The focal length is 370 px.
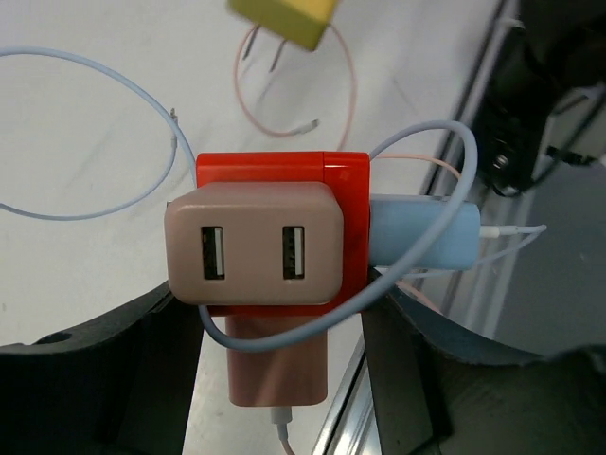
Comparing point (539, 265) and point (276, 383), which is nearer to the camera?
point (276, 383)

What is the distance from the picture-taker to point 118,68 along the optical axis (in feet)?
1.31

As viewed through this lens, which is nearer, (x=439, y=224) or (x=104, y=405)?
(x=104, y=405)

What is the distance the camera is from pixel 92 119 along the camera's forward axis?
1.235 feet

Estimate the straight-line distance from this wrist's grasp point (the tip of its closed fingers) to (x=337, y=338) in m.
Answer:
0.18

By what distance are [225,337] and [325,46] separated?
0.39 metres

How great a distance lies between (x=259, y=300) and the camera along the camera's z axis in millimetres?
91

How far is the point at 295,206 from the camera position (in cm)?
8.9

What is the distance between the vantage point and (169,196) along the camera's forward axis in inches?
13.77

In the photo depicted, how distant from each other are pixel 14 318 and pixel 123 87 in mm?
246

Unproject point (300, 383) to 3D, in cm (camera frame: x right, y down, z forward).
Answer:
(0.0, 5.8, 14.0)

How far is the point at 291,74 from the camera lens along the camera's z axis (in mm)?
402

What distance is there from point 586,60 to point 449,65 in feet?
0.53

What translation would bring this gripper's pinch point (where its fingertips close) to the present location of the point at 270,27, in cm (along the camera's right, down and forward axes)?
(-0.7, -10.2, 0.5)

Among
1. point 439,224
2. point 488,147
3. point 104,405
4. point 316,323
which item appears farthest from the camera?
point 488,147

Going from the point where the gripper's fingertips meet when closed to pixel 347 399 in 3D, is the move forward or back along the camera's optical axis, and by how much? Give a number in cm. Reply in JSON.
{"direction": "forward", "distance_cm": 14.5}

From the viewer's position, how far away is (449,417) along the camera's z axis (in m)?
0.06

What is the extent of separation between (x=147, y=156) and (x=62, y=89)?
13.0 cm

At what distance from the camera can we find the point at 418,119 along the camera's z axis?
0.39 m

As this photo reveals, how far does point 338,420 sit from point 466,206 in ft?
0.72

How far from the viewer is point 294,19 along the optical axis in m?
0.15

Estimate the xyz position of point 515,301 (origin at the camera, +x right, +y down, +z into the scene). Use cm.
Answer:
(18.7, 6.3, 32.0)

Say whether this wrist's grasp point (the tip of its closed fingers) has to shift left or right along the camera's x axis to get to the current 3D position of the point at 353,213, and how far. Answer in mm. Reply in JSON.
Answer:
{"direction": "right", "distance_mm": 24}

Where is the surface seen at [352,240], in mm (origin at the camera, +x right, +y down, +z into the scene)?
(18, 4, 129)

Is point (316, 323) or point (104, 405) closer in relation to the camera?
point (104, 405)

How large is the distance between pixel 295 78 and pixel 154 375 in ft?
1.21

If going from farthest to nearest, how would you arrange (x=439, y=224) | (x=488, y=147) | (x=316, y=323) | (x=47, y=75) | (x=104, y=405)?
(x=47, y=75) > (x=488, y=147) > (x=439, y=224) > (x=316, y=323) > (x=104, y=405)
